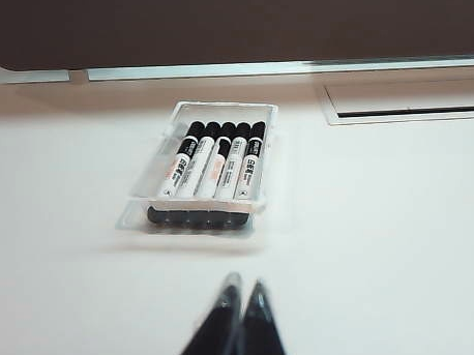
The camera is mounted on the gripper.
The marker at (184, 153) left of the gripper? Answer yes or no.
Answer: yes
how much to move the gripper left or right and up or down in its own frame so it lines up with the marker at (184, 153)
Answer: 8.8 cm left, 15.8 cm down
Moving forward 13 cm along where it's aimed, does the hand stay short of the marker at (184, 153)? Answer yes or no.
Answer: yes
